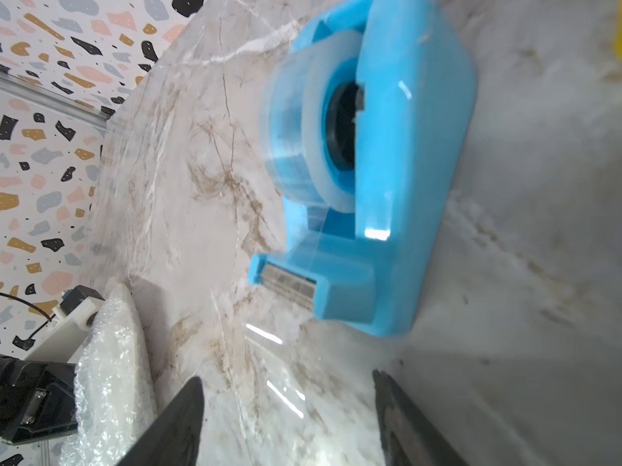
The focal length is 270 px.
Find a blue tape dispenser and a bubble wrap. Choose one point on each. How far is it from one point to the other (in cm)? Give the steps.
Blue tape dispenser: at (369, 101), depth ≈ 7.3 cm
Bubble wrap: at (112, 381), depth ≈ 21.2 cm
Difference in the image plane ≈ 21.4 cm
Depth difference = 21.2 - 7.3 = 13.9 cm
Straight-line distance = √(difference in the image plane² + depth difference²) = √(21.4² + 13.9²) = 25.5 cm
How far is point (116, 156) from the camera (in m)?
0.526
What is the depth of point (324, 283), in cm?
7.1
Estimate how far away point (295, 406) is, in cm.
12.5
